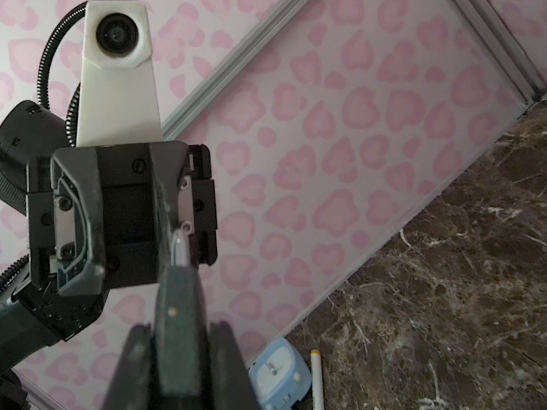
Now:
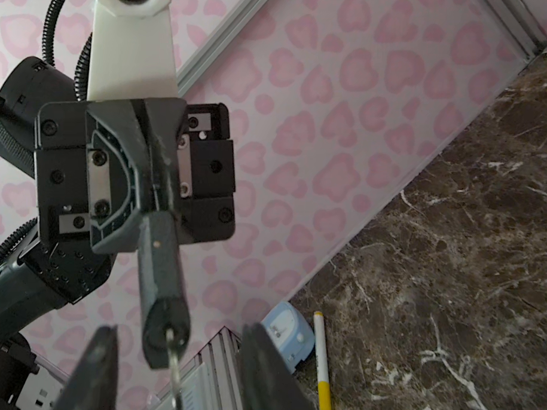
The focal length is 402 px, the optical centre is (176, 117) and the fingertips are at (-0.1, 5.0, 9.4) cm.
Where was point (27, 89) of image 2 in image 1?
[21, 132]
